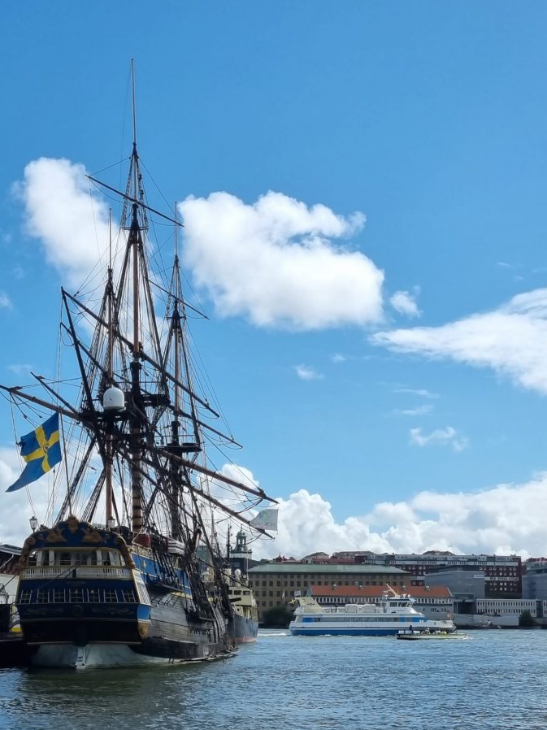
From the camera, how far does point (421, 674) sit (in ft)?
224

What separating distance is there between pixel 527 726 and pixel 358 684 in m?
20.2

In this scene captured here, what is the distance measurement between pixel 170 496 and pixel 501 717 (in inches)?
1542

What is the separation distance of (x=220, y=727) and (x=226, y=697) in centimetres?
1048

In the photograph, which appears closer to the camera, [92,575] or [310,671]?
[92,575]

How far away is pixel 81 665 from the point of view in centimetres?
5588

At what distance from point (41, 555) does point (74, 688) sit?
11.8 m

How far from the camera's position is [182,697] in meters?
46.0

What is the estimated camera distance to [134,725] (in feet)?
119

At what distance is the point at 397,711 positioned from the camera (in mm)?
44788

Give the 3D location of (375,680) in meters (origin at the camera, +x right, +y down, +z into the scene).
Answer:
(6.61, 20.57, 61.57)

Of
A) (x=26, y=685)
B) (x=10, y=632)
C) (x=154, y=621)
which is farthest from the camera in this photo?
(x=10, y=632)

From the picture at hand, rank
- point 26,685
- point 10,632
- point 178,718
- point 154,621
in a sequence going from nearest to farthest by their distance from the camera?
point 178,718
point 26,685
point 154,621
point 10,632

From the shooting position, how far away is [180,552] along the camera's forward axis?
2800 inches

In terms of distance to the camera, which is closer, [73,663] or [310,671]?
[73,663]

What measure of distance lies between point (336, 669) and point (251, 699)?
1032 inches

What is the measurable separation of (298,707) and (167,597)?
64.6ft

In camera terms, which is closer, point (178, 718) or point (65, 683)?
point (178, 718)

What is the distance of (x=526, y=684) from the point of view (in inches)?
2390

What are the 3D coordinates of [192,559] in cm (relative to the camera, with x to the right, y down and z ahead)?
(-669, 1603, 7779)

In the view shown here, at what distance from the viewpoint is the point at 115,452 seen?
75705mm

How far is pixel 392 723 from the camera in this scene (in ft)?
132

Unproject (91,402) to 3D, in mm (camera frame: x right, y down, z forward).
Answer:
(-14241, 2974, 74039)
